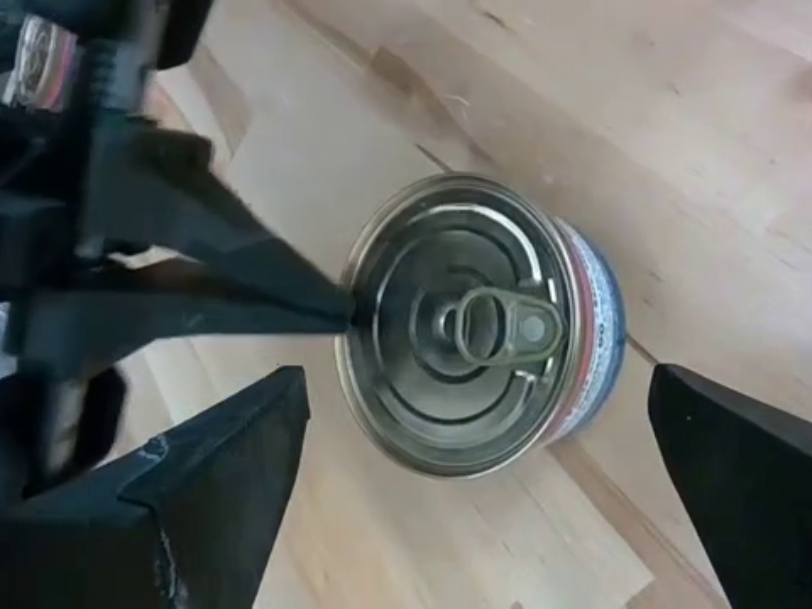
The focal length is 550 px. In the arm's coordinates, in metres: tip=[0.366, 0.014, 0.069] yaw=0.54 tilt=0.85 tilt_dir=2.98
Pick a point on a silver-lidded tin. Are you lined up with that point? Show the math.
Silver-lidded tin: at (481, 349)
Spot straight below the gripper: (574, 391)
Error right in the image ≈ -0.022 m
Error up in the image ≈ 0.011 m
Image right, in the arm's axes = (cos(yaw), sin(yaw)) = (cos(0.54), sin(0.54)) = (0.858, 0.514)
Image up, in the arm's axes = (-sin(yaw), cos(yaw)) = (-0.514, 0.858)
Move = error right × image right + error up × image up = -0.022 × (0.858, 0.514) + 0.011 × (-0.514, 0.858) = (-0.025, -0.002) m
Target = tip + move = (0.366, 0.014) + (-0.025, -0.002) = (0.341, 0.012) m
Distance to move = √((-0.025)² + (-0.002)²) = 0.025 m
Lined up (within 0.02 m)? 0.025 ≥ 0.02, so no
